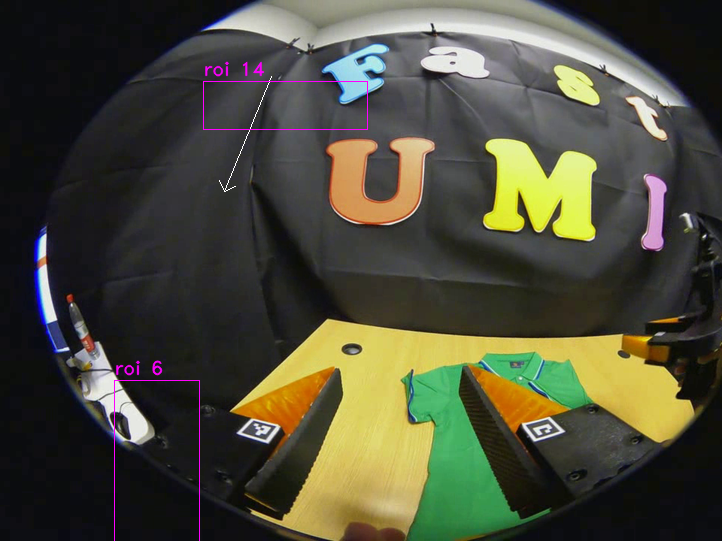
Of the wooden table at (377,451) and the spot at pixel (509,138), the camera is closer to the wooden table at (377,451).
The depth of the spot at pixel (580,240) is 44 cm.
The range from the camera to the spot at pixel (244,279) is 68 cm.
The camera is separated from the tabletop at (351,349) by 56 cm.
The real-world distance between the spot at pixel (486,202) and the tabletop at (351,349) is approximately 54 cm.
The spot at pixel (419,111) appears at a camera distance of 53 cm.
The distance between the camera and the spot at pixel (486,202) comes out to 53 cm.
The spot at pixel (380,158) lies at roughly 59 cm from the camera.
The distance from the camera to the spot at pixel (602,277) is 42 cm.
